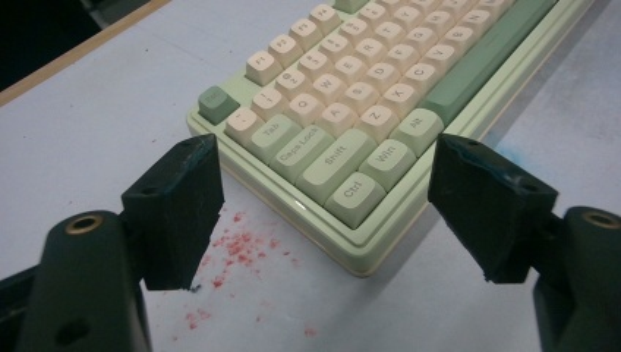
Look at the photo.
Query: Find the distance between point (223, 65) and point (426, 272). Use centimetres. Round it. Leave out the unit.
Result: 23
Query: Between point (407, 160) and point (40, 197), which is further from where the shot was taken?
Result: point (40, 197)
Query: Which is nearer in depth, point (426, 272) or point (601, 115)?
Result: point (426, 272)
